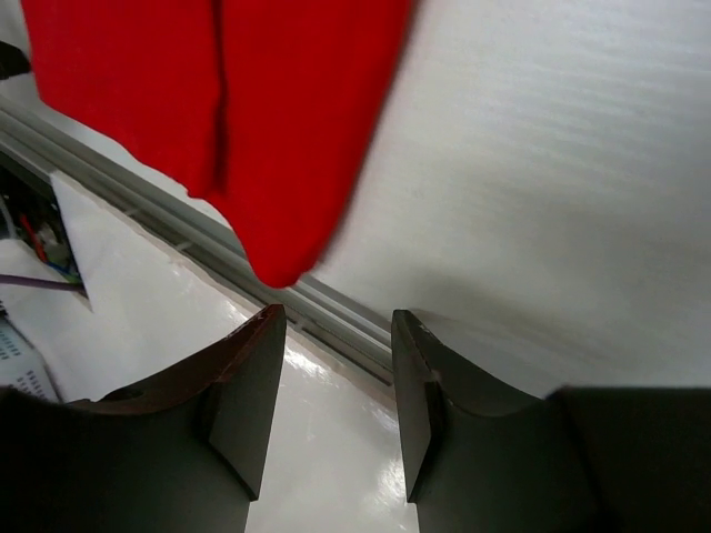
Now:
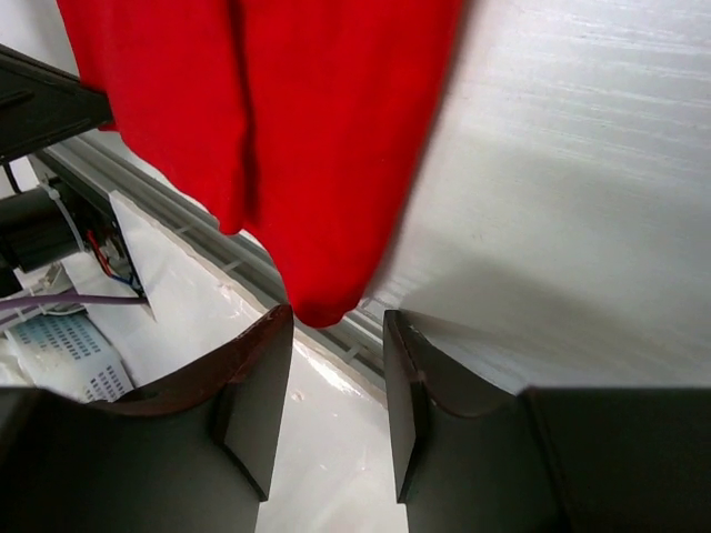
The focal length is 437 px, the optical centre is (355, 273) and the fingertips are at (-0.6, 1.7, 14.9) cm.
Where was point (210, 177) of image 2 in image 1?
[177, 143]
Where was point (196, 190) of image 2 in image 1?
[157, 159]
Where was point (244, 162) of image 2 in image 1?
[217, 129]
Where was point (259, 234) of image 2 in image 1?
[221, 205]
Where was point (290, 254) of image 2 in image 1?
[254, 221]
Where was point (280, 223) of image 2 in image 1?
[245, 192]
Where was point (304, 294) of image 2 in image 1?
[266, 259]
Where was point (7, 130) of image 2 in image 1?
out of view
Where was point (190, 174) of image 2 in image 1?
[152, 143]
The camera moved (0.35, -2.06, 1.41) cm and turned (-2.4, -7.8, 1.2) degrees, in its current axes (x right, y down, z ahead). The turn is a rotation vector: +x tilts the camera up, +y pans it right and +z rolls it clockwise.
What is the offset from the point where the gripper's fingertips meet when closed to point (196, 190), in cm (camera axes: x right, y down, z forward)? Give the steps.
In image 1: (157, 159)
Lens distortion: small
With the camera's turn undone = (157, 159) rotated by (2.4, 7.8, -1.2) degrees = (221, 149)
Disparity in y = 149 - 190 = -41 px
Pixels from centre = 149 - 273 = -124 px
Depth = (focal length × move down - pixels from centre × move ahead) / disparity = (437 × (-2.06) - (-124) × 1.41) / (-41) = (-900.22 - (-174.84)) / (-41) = -725.38 / (-41) = 17.7 cm
Right of the camera = (x - centre x) × depth / focal length = (196 - 355) × 17.7 / 437 = -6.4 cm
Down from the camera = (y - centre y) × depth / focal length = (190 - 273) × 17.7 / 437 = -3.4 cm
Offset = (right, down, depth) - fingertips = (-6.4, -3.4, 17.7) - (-0.6, 1.7, 14.9) = (-5.8, -5.1, 2.8) cm
If I closed now, would that point be between the fingertips? no
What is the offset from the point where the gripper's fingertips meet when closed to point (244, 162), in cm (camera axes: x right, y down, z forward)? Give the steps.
In image 1: (217, 129)
Lens distortion: small
With the camera's turn undone = (217, 129) rotated by (2.4, 7.8, -1.2) degrees = (276, 116)
Disparity in y = 116 - 162 = -46 px
Pixels from centre = 116 - 273 = -157 px
Depth = (focal length × move down - pixels from centre × move ahead) / disparity = (437 × (-2.06) - (-157) × 1.41) / (-46) = (-900.22 - (-221.37)) / (-46) = -678.85 / (-46) = 14.8 cm
Right of the camera = (x - centre x) × depth / focal length = (244 - 355) × 14.8 / 437 = -3.8 cm
Down from the camera = (y - centre y) × depth / focal length = (162 - 273) × 14.8 / 437 = -3.8 cm
Offset = (right, down, depth) - fingertips = (-3.8, -3.8, 14.8) - (-0.6, 1.7, 14.9) = (-3.2, -5.5, -0.1) cm
If I closed now, would that point be between the fingertips? no
